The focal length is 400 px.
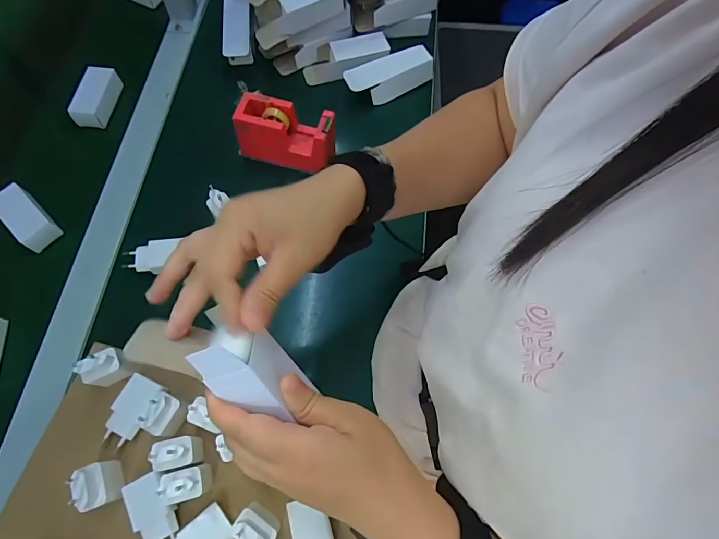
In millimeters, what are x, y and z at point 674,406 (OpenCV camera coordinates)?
(105, 46, 144)

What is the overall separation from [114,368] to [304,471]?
0.309 meters

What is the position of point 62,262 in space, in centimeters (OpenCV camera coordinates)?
(-50.2, -1.1, 64.3)

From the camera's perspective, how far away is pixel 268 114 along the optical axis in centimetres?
53.4

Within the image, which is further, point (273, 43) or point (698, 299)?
point (273, 43)

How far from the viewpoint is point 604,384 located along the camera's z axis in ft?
0.534

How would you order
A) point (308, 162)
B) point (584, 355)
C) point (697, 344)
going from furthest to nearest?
point (308, 162) → point (584, 355) → point (697, 344)

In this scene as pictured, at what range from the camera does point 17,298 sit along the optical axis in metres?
0.627

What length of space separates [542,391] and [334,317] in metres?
0.438

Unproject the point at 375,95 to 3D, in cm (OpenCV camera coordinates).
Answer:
(2.1, -26.2, 61.7)

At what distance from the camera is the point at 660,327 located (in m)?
0.153

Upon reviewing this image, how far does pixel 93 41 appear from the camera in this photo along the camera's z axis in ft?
2.432

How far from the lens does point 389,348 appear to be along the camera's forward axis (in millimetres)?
374

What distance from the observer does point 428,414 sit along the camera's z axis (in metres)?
0.319

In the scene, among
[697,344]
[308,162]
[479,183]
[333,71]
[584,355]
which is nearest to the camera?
[697,344]

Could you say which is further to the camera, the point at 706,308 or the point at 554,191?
the point at 554,191

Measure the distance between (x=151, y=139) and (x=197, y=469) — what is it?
0.524 m

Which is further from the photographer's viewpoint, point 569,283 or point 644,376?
point 569,283

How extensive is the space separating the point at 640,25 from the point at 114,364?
1.605 feet

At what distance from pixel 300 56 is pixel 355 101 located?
4.88 inches

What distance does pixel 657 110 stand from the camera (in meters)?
0.164

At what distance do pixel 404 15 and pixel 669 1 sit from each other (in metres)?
0.566

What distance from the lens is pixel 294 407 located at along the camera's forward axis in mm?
236
